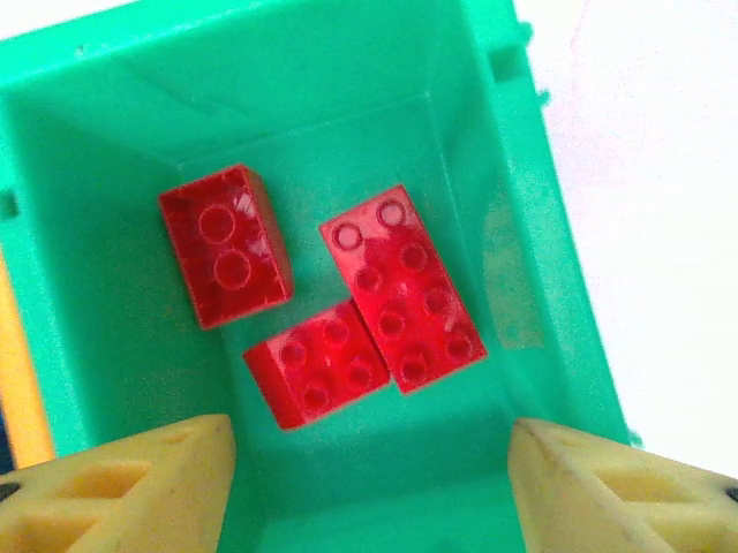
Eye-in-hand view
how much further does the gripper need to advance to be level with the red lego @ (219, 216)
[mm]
75 mm.
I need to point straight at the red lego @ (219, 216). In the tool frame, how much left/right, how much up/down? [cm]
Left by 5.1 cm, up by 2.2 cm.
